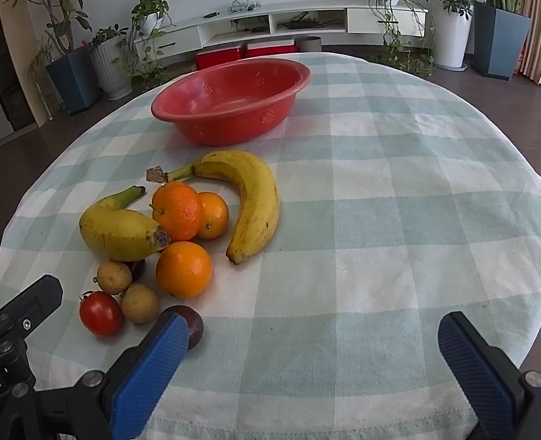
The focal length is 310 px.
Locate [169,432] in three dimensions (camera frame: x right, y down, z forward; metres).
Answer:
(-0.061, 0.117, 0.134)

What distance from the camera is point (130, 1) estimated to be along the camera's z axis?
175.6 cm

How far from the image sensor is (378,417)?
0.125 meters

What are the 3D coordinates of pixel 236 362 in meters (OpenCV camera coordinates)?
(-0.022, 0.083, 0.164)

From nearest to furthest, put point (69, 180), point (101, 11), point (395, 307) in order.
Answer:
point (395, 307) → point (69, 180) → point (101, 11)

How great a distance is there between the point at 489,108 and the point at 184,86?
1644 mm

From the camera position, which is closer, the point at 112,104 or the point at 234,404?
the point at 234,404

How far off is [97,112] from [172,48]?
788 millimetres

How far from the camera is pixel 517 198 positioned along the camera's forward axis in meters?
0.208

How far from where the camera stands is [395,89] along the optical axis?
395mm

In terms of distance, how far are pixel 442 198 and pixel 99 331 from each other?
0.285 m

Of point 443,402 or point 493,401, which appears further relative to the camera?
point 443,402

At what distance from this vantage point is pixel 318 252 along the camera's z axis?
213mm

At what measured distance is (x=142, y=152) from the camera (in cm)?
36.5

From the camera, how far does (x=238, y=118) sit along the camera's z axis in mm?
286

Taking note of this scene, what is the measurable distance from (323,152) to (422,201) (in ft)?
0.370

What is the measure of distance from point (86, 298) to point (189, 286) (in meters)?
0.081

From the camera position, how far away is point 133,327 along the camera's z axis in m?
0.192

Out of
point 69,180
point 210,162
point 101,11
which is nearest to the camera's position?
point 210,162

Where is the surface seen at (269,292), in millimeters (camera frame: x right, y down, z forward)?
(-1, 48, 197)

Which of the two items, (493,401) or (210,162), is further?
(210,162)

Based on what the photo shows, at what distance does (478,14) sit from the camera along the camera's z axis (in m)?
1.357

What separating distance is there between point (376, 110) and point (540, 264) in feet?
0.871
